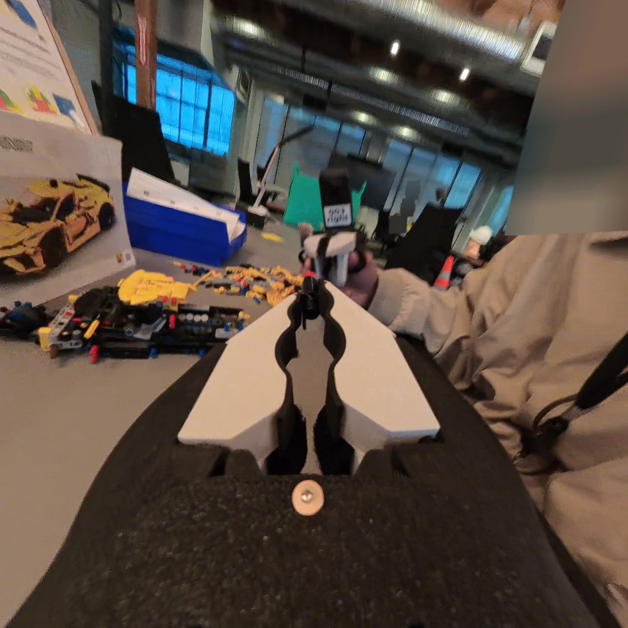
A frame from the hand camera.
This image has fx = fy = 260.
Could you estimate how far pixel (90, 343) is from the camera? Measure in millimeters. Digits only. 258
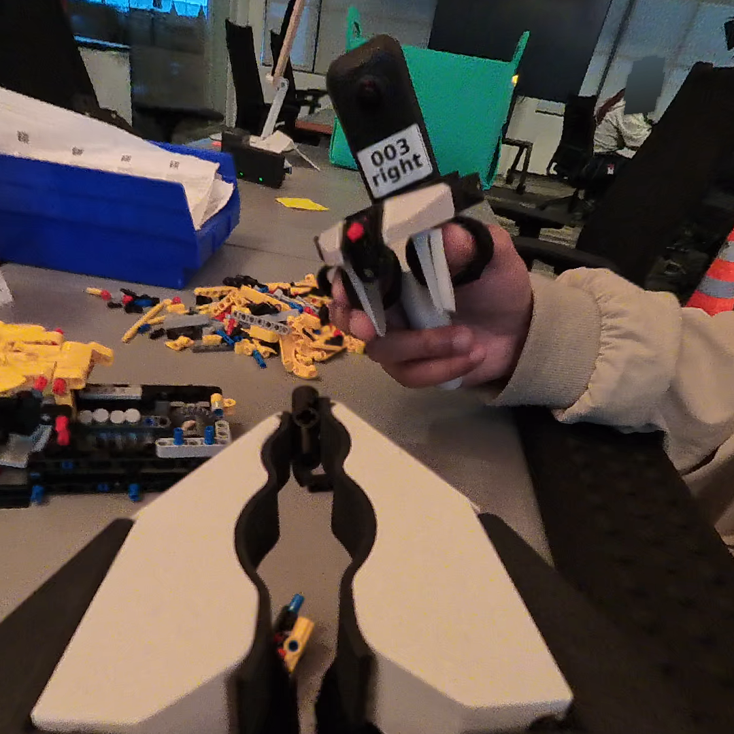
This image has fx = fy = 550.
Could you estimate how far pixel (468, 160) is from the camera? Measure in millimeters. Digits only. 1439
